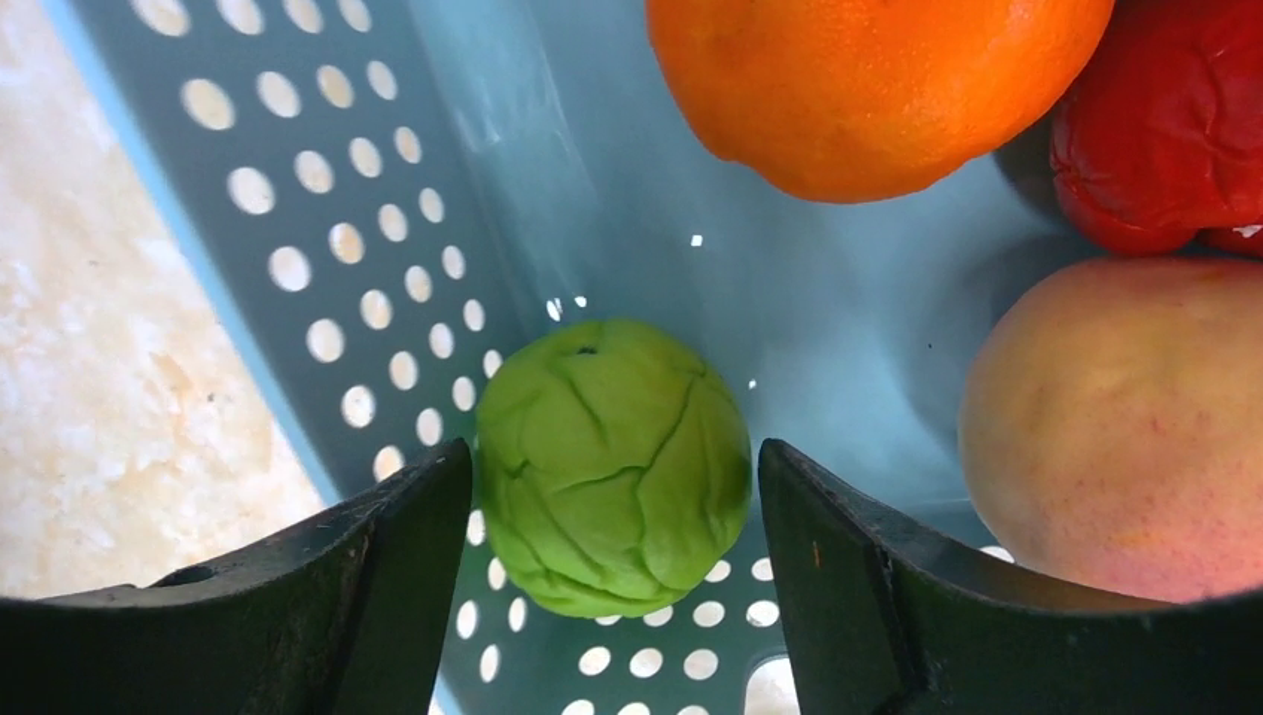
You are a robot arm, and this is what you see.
Query: Not the length, the width: how wide is the green fruit?
Options: 1.5 in | 2.4 in
Result: 2.4 in
Query: Camera-wise, the peach or the light-blue basket, which is closer?
Options: the peach | the light-blue basket
Result: the peach
